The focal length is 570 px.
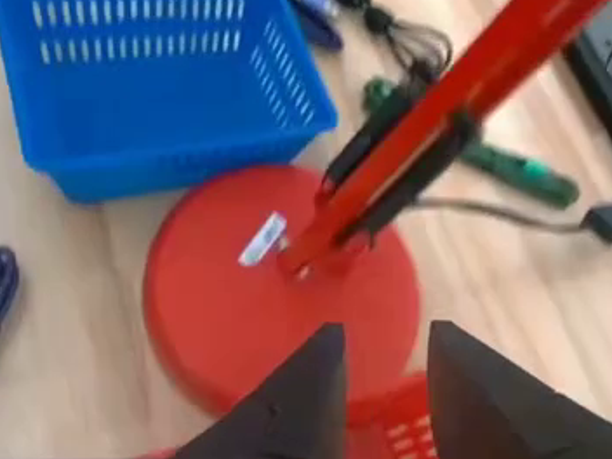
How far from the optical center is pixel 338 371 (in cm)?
8.3

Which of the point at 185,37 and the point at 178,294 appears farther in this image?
the point at 185,37

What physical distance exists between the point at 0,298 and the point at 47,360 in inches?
1.43

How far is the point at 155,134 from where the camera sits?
13.41 inches

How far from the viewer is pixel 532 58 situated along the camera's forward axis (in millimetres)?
151

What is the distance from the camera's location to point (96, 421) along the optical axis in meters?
0.267

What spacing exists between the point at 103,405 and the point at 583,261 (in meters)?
0.324

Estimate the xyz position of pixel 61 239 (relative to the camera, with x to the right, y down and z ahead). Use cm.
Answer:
(-12.7, 0.5, 30.2)

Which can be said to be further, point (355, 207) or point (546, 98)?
point (546, 98)

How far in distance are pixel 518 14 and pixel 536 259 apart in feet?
0.878

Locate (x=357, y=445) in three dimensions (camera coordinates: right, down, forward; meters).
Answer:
(0.027, 0.111, 0.285)

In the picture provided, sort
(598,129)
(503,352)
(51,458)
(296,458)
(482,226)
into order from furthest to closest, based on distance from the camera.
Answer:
1. (598,129)
2. (482,226)
3. (503,352)
4. (51,458)
5. (296,458)

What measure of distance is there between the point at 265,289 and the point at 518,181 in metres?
0.214

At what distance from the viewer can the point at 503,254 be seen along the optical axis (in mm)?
377

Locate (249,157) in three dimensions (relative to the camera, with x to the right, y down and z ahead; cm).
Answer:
(-3.0, -3.9, 31.0)

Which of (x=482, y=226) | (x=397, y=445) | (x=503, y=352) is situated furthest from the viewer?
(x=482, y=226)

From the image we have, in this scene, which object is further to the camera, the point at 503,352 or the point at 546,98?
the point at 546,98

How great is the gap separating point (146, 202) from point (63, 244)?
0.049 meters

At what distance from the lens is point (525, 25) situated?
147 mm

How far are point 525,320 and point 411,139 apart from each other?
222mm

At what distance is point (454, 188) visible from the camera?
39.0 cm

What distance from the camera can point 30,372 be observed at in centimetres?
26.9

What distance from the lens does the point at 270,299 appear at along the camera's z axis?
0.287 meters
